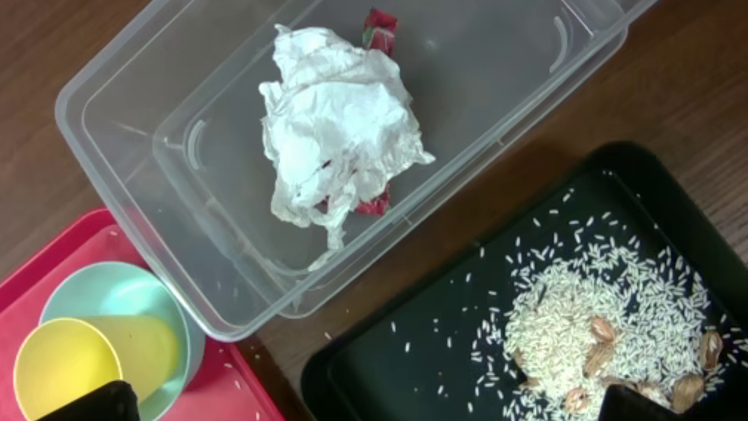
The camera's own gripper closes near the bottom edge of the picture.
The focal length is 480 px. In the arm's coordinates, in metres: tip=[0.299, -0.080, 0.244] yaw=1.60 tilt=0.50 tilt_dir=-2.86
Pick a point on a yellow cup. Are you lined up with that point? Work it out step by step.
Yellow cup: pixel (67, 368)
Spot straight below the gripper: (416, 297)
Error right in the image ≈ -0.228 m
Error up in the image ≈ -0.046 m
Image right, in the arm's axes = (cos(yaw), sin(yaw)) = (cos(1.60), sin(1.60)) = (-0.029, 1.000)
Image up, in the arm's axes = (-sin(yaw), cos(yaw)) = (-1.000, -0.029)
Move = error right × image right + error up × image up = -0.228 × (-0.029, 1.000) + (-0.046) × (-1.000, -0.029) = (0.053, -0.227) m
Goal = tip + move = (0.299, -0.080) + (0.053, -0.227) = (0.352, -0.307) m
Distance to move = √(0.053² + (-0.227)²) = 0.233 m
Lined up (within 0.02 m)? 0.233 ≥ 0.02, so no
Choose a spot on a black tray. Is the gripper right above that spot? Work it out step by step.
Black tray: pixel (402, 395)
Spot straight below the gripper: (416, 297)
Error right in the image ≈ -0.010 m
Error up in the image ≈ -0.071 m
Image right, in the arm's axes = (cos(yaw), sin(yaw)) = (cos(1.60), sin(1.60)) = (-0.029, 1.000)
Image up, in the arm's axes = (-sin(yaw), cos(yaw)) = (-1.000, -0.029)
Move = error right × image right + error up × image up = -0.010 × (-0.029, 1.000) + (-0.071) × (-1.000, -0.029) = (0.071, -0.008) m
Goal = tip + move = (0.299, -0.080) + (0.071, -0.008) = (0.370, -0.088) m
Distance to move = √(0.071² + (-0.008)²) = 0.071 m
Lined up (within 0.02 m)? 0.071 ≥ 0.02, so no
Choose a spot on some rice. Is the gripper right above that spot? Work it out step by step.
Rice: pixel (566, 315)
Spot straight below the gripper: (416, 297)
Error right in the image ≈ 0.103 m
Error up in the image ≈ -0.010 m
Image right, in the arm's axes = (cos(yaw), sin(yaw)) = (cos(1.60), sin(1.60)) = (-0.029, 1.000)
Image up, in the arm's axes = (-sin(yaw), cos(yaw)) = (-1.000, -0.029)
Move = error right × image right + error up × image up = 0.103 × (-0.029, 1.000) + (-0.010) × (-1.000, -0.029) = (0.007, 0.103) m
Goal = tip + move = (0.299, -0.080) + (0.007, 0.103) = (0.306, 0.023) m
Distance to move = √(0.007² + 0.103²) = 0.103 m
Lined up (within 0.02 m)? 0.103 ≥ 0.02, so no
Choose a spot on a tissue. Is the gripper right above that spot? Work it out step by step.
Tissue: pixel (335, 128)
Spot straight below the gripper: (416, 297)
Error right in the image ≈ -0.051 m
Error up in the image ≈ 0.113 m
Image right, in the arm's axes = (cos(yaw), sin(yaw)) = (cos(1.60), sin(1.60)) = (-0.029, 1.000)
Image up, in the arm's axes = (-sin(yaw), cos(yaw)) = (-1.000, -0.029)
Move = error right × image right + error up × image up = -0.051 × (-0.029, 1.000) + 0.113 × (-1.000, -0.029) = (-0.112, -0.054) m
Goal = tip + move = (0.299, -0.080) + (-0.112, -0.054) = (0.187, -0.134) m
Distance to move = √((-0.112)² + (-0.054)²) = 0.124 m
Lined up (within 0.02 m)? 0.124 ≥ 0.02, so no
